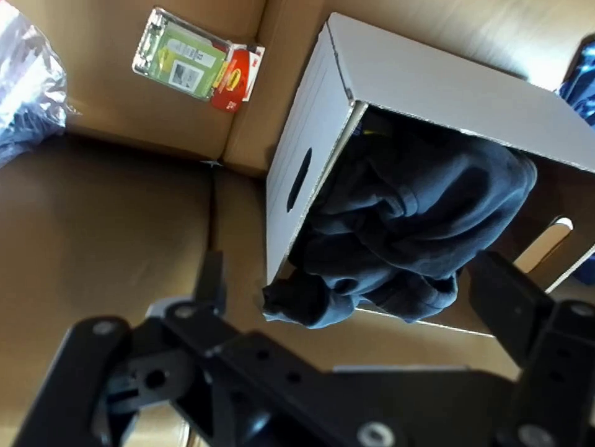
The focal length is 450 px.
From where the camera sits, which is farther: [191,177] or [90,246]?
[191,177]

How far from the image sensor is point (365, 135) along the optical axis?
57.1cm

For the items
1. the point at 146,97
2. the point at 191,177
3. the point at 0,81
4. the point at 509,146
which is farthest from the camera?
the point at 191,177

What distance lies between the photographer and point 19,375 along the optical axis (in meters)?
0.508

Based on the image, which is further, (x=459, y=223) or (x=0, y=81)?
(x=0, y=81)

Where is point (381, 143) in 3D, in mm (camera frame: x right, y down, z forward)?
(100, -95, 552)

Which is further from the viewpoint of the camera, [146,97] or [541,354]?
[146,97]

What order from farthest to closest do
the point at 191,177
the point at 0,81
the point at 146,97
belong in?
the point at 191,177 > the point at 146,97 > the point at 0,81

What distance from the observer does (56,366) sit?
0.092 meters

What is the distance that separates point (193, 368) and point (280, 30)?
660 mm

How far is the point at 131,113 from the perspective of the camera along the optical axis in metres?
0.710

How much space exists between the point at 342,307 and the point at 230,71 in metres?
0.385

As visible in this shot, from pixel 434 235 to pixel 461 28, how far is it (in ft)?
1.208

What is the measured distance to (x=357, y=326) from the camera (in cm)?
68.5

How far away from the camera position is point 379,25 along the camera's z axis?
0.685 m

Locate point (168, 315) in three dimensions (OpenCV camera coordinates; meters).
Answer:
(-0.032, 0.023, 0.112)

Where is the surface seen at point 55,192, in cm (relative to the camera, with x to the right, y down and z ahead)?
(-35.7, -4.5, 64.9)

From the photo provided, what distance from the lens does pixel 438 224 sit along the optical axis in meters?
0.522

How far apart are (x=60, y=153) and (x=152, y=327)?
705 mm

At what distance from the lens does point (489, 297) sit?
0.154m

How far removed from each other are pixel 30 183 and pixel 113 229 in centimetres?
13.9

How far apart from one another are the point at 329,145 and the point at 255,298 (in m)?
0.262

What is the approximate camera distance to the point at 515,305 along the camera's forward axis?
0.454 feet
